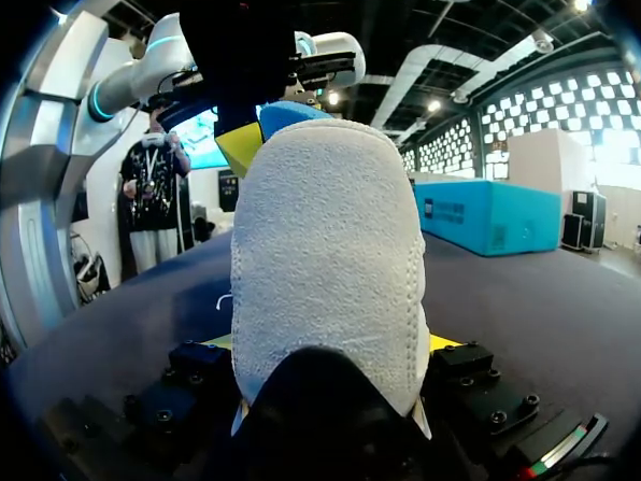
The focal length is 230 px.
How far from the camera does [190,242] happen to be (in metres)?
2.63

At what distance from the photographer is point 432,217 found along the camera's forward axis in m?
0.55

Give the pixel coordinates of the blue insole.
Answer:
[290,113]

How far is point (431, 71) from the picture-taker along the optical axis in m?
4.12

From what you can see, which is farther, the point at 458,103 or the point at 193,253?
the point at 458,103

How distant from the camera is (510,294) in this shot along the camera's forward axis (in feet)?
0.64

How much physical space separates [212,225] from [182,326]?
3851mm

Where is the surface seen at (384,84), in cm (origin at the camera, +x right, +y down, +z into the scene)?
(167.1, -427.8, 493.0)

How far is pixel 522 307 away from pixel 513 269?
0.14m

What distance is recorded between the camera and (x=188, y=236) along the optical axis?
102.00 inches

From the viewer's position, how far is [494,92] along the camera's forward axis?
149.40 inches

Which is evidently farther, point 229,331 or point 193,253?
point 193,253

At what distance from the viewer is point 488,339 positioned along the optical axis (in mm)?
132

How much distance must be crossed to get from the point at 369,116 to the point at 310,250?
304.81 inches

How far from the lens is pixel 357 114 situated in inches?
255.13

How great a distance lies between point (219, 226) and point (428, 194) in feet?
12.59

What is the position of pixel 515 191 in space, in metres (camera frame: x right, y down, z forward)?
(0.373, -0.101, 0.308)

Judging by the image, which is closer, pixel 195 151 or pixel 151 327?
pixel 151 327
